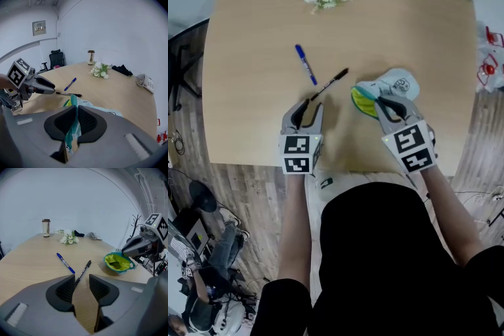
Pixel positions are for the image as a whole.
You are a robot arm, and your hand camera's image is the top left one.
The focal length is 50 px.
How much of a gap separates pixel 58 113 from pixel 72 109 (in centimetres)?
3.1

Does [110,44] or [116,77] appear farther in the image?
[110,44]

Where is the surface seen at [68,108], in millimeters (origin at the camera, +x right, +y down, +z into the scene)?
(-30, 50, 89)

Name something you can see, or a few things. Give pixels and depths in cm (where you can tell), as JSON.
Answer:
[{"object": "dark cloth", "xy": [122, 70], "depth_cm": 50.6}, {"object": "black pen", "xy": [68, 94], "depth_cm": 24.9}, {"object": "blue pen", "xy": [70, 84], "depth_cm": 32.0}, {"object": "pencil pouch", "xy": [87, 104]}, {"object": "white phone", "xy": [146, 82]}]

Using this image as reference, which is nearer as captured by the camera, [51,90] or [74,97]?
[74,97]

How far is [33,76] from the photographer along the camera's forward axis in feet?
0.484

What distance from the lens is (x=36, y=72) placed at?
59.48 inches

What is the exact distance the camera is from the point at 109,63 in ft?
2.209

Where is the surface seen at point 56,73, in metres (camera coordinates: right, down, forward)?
(-0.269, -0.099, 0.437)

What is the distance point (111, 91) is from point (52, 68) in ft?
6.250

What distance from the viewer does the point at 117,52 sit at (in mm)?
525

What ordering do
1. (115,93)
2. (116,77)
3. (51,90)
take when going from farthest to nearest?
(116,77) → (115,93) → (51,90)

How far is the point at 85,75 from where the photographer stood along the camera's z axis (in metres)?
0.425

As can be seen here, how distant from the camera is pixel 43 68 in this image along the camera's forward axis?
1.656 meters

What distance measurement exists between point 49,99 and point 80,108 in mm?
214

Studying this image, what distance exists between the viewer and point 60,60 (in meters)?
1.566

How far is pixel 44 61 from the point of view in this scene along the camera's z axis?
5.040 feet

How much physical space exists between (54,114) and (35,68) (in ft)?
8.123
